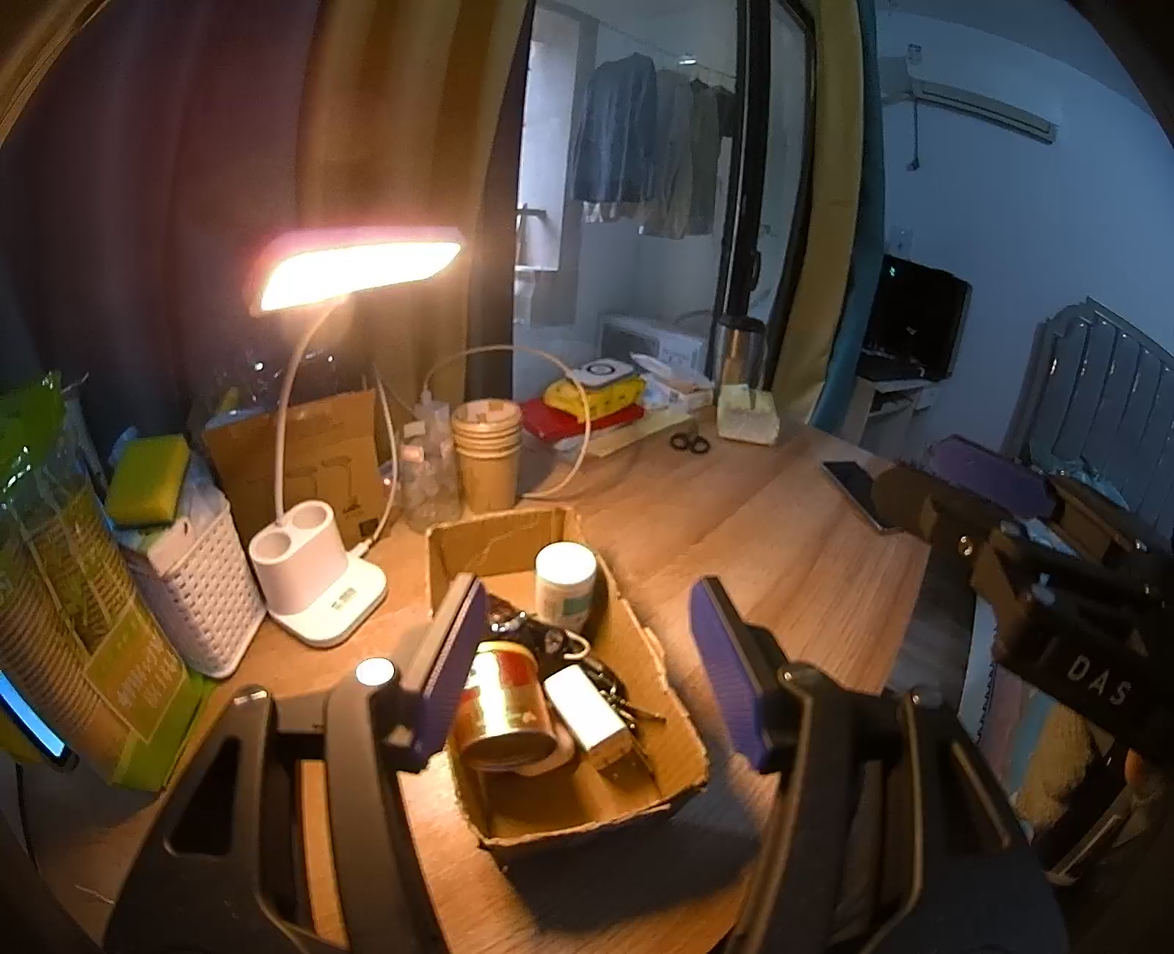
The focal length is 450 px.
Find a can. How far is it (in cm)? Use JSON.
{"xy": [507, 715], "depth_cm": 21.4}
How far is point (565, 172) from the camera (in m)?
1.978
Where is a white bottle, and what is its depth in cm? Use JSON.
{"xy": [565, 580], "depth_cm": 29.9}
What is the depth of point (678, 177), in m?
1.411
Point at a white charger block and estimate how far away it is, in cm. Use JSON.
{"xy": [587, 707], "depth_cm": 24.2}
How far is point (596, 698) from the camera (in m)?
0.247
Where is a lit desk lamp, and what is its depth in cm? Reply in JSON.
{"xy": [323, 588], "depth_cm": 34.3}
